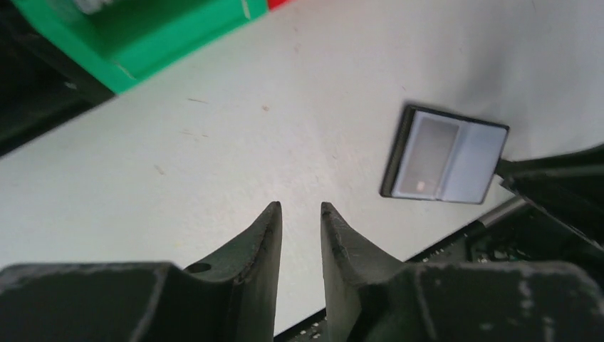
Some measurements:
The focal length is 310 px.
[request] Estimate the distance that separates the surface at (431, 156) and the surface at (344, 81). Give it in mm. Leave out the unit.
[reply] 134
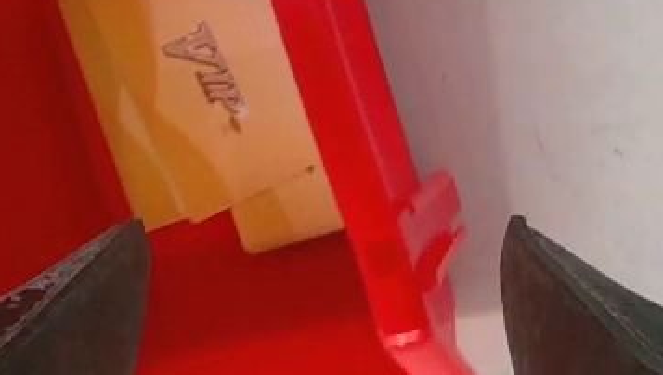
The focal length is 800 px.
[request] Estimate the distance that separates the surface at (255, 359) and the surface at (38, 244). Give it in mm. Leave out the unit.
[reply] 68
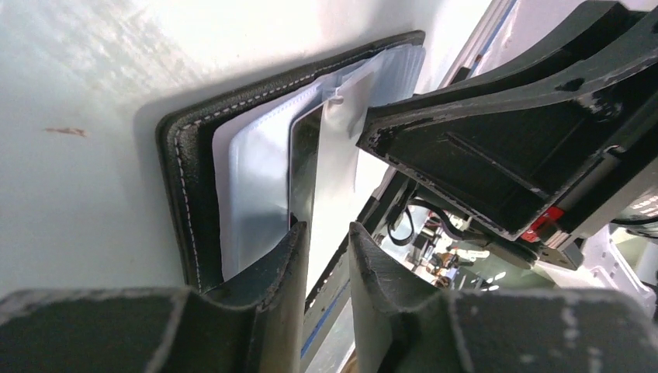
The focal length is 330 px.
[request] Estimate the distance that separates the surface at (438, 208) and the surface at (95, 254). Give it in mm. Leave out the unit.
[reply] 290
